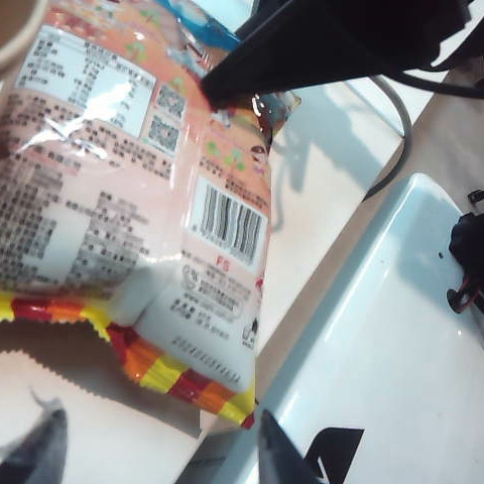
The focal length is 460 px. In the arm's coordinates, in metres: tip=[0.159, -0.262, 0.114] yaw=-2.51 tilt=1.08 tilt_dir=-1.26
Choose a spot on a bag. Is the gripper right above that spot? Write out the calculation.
Bag: pixel (97, 203)
Going straight down, the gripper lands at: (46, 450)
Error right in the image ≈ -0.012 m (as if seen from straight overhead; perspective puts the point's pixel right of the landing spot)
Error up in the image ≈ 0.066 m
Image right, in the arm's axes = (cos(yaw), sin(yaw)) = (cos(-2.51), sin(-2.51)) = (-0.807, -0.590)
Image up, in the arm's axes = (-sin(yaw), cos(yaw)) = (0.590, -0.807)
Move = error right · image right + error up · image up = -0.012 · (-0.807, -0.590) + 0.066 · (0.590, -0.807) = (0.049, -0.046) m
New position = tip + move = (0.159, -0.262) + (0.049, -0.046) = (0.208, -0.308) m
Length of the move = √(0.049² + (-0.046)²) = 0.067 m
Lined up (within 0.02 m)? 0.067 ≥ 0.02, so no
